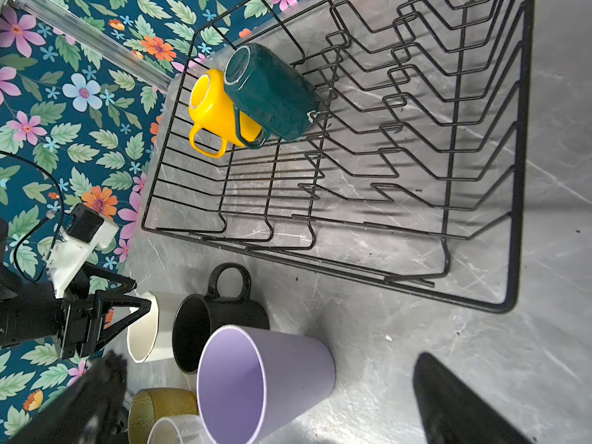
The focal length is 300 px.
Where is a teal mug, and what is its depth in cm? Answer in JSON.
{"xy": [273, 95], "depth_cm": 35.0}
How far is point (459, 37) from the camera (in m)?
0.321
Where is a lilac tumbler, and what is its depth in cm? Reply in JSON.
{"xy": [266, 374], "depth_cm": 23.0}
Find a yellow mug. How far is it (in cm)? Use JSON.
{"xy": [211, 104], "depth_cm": 41.3}
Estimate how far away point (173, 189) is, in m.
0.666
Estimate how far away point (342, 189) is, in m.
0.370
